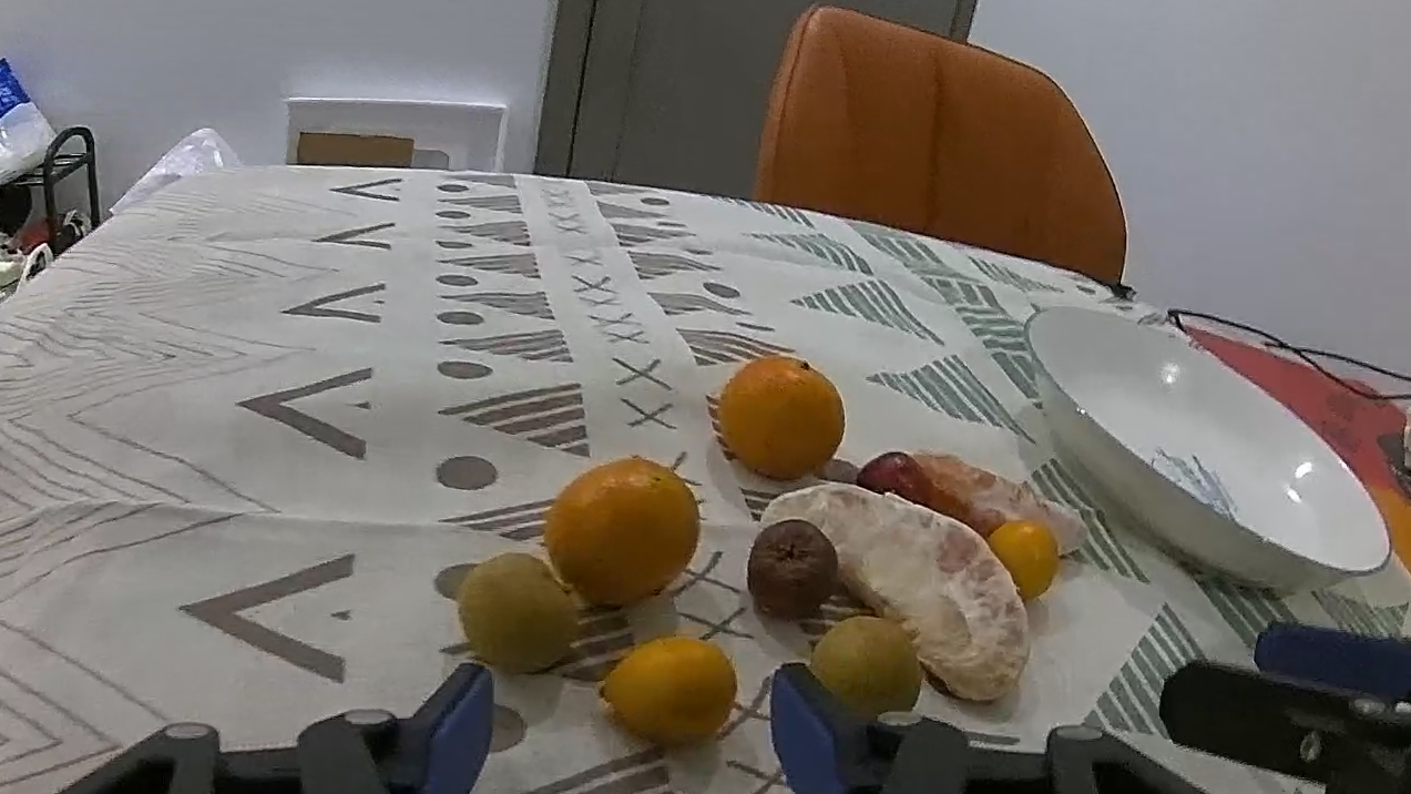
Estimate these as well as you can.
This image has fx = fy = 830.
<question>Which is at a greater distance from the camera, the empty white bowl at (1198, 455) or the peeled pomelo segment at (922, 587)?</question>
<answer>the empty white bowl</answer>
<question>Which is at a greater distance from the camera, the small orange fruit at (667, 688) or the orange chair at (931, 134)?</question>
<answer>the orange chair</answer>
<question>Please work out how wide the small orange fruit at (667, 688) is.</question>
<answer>2.6 cm</answer>
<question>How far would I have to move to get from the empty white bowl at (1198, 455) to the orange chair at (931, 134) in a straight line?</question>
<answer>57.0 cm</answer>
